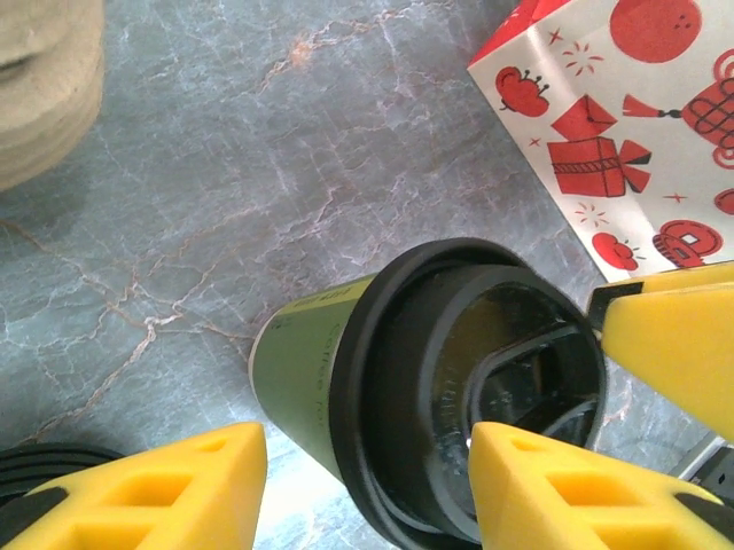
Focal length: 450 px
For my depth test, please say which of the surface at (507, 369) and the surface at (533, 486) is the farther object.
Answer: the surface at (507, 369)
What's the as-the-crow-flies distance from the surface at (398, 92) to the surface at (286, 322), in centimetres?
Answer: approximately 16.3 centimetres
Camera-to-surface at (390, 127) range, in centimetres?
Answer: approximately 25.8 centimetres
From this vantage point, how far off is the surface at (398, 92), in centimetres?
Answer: approximately 26.3 centimetres
